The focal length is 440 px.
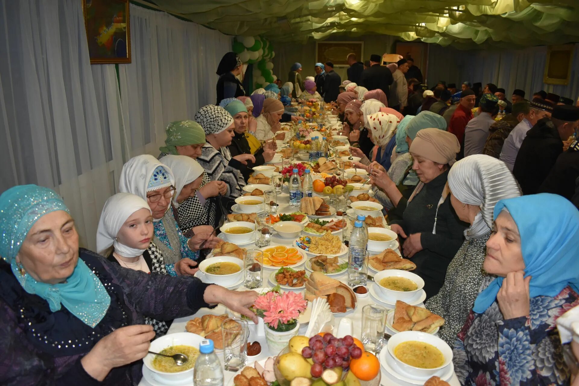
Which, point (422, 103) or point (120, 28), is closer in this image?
point (120, 28)

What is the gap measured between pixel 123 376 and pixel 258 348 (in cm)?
55

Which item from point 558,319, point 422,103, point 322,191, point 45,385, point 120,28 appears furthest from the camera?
point 422,103

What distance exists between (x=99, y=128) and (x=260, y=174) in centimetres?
162

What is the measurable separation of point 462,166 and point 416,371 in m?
1.17

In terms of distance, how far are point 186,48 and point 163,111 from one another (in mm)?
1731

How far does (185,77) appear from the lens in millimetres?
7707

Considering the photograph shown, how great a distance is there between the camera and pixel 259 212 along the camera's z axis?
3.38 meters

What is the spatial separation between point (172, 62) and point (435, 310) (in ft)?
19.1

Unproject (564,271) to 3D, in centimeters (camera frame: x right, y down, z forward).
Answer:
(98, 28, 156)

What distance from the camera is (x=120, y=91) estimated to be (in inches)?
193

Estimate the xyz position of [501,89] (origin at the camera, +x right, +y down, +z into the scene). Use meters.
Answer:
(5.25, -2.57, 10.89)

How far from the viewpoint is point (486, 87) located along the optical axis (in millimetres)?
11250

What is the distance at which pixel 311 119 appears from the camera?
29.4 ft

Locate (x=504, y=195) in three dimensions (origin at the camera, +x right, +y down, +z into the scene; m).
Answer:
(1.00, 0.01, 2.04)

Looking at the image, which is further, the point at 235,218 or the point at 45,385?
the point at 235,218

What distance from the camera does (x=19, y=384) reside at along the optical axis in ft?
4.59

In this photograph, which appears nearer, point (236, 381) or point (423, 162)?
point (236, 381)

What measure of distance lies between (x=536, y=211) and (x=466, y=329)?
659mm

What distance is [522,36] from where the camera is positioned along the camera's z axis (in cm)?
929

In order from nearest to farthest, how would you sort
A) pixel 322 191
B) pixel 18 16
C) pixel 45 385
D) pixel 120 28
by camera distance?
pixel 45 385 → pixel 18 16 → pixel 322 191 → pixel 120 28

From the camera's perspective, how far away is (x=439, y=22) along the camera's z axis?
41.7 ft

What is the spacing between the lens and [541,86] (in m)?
11.8
